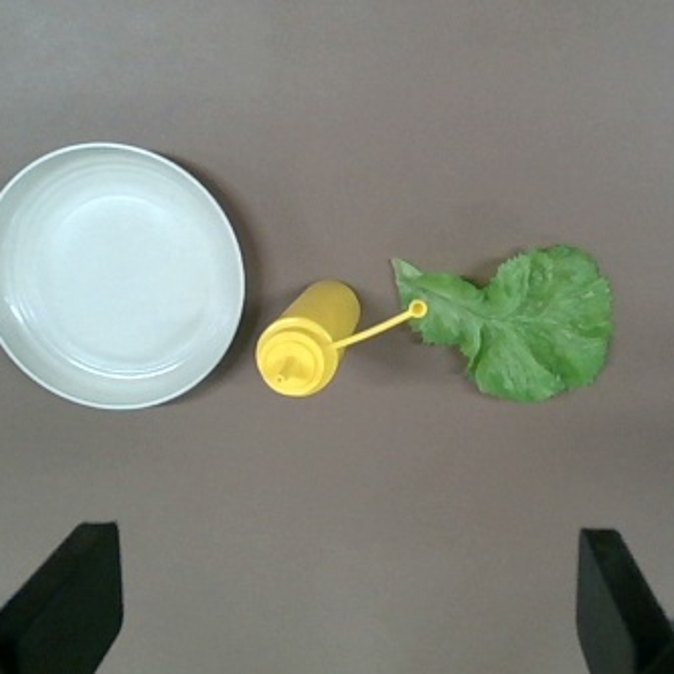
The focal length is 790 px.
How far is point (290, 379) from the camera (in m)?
0.442
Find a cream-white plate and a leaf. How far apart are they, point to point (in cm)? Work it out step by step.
Cream-white plate: at (108, 260), depth ≈ 58.7 cm
Leaf: at (531, 330), depth ≈ 57.3 cm
Gap in the image plane ≈ 31.9 cm
Depth gap = 58.7 − 57.3 = 1.4 cm
Total distance = √(gap in the image plane² + depth gap²) = √(31.9² + 1.4²) = 31.9 cm
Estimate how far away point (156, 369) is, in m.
0.591
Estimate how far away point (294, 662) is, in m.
0.641
